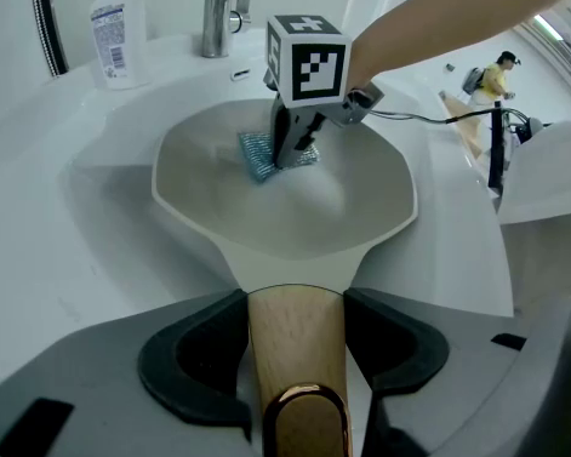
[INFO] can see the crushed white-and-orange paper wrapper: no
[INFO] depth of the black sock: not visible
[INFO] sensor-to-spot at (241, 89) distance: 262 mm
[INFO] the scrubber depth: 272 mm
